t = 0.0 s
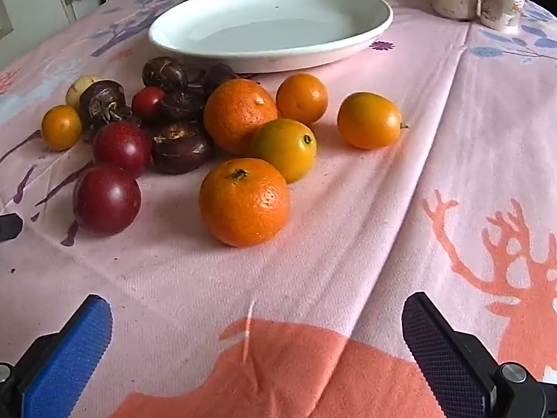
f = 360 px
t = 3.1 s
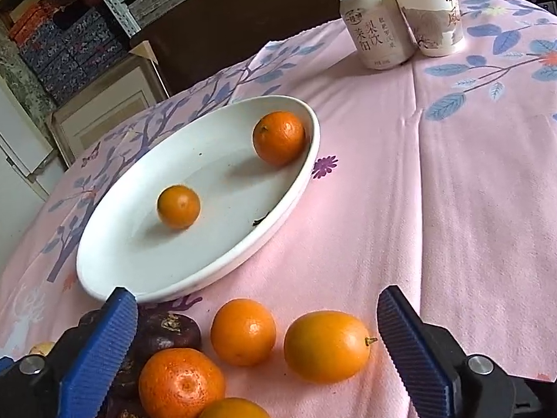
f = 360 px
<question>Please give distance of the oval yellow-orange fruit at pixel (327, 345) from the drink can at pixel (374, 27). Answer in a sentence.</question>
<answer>The real-world distance between the oval yellow-orange fruit at pixel (327, 345) and the drink can at pixel (374, 27) is approximately 31.1cm.</answer>
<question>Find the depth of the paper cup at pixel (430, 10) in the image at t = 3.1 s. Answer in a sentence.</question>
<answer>The distance from the camera to the paper cup at pixel (430, 10) in the image at t = 3.1 s is 28.5cm.</answer>
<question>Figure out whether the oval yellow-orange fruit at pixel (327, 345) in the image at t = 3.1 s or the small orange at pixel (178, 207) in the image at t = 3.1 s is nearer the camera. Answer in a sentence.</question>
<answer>Of the oval yellow-orange fruit at pixel (327, 345) in the image at t = 3.1 s and the small orange at pixel (178, 207) in the image at t = 3.1 s, the one nearer the lens is the oval yellow-orange fruit.</answer>
